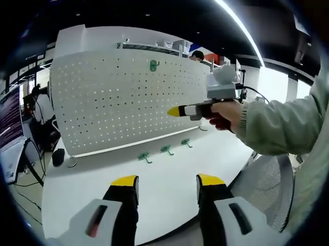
Is the surface at (196, 52) nearer to the point the photo was taken from than the white table at (169, 179)?
No.
I need the actual distance from the white table at (169, 179) to the upright white pegboard at (113, 97), not the on-screen one.
314 millimetres.
Please tell me the depth of the upright white pegboard at (113, 97) as seen from the camera.
322 millimetres.
